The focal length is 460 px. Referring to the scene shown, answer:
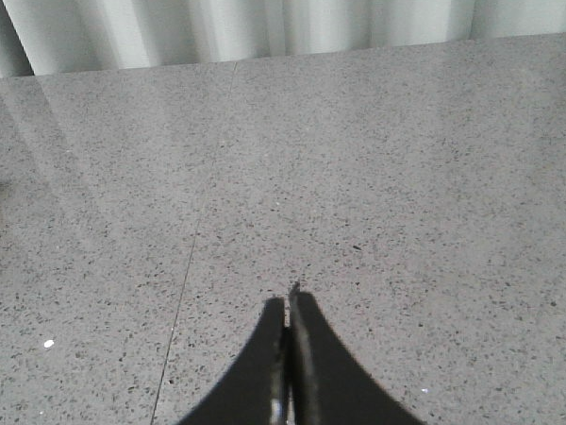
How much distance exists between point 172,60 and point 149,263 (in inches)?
14.83

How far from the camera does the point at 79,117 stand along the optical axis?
53.8cm

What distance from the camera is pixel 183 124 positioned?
0.505 m

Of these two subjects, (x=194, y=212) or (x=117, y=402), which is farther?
(x=194, y=212)

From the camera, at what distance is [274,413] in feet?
0.224

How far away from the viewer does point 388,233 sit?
1.151ft

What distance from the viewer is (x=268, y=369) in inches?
3.16

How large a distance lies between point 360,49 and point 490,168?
0.302 metres

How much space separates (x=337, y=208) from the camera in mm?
377

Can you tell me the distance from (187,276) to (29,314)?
10.8cm

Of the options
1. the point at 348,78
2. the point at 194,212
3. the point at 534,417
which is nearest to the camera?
the point at 534,417

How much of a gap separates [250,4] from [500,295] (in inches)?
18.20

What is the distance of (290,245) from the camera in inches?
13.79

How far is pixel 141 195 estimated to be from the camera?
0.413m

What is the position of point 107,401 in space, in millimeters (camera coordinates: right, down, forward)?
(-100, 107, 269)

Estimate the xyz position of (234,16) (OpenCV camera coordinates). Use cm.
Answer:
(-6.2, -25.0, 59.0)

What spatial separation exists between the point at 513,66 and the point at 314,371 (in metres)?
0.563

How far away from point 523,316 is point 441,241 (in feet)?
0.246

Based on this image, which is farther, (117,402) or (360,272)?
(360,272)

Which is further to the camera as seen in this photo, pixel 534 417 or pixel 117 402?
pixel 117 402

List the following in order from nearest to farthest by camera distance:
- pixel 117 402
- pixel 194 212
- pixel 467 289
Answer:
pixel 117 402, pixel 467 289, pixel 194 212

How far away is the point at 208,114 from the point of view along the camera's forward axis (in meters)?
0.517

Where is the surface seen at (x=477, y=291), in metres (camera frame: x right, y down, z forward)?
(0.126, 0.051, 0.304)
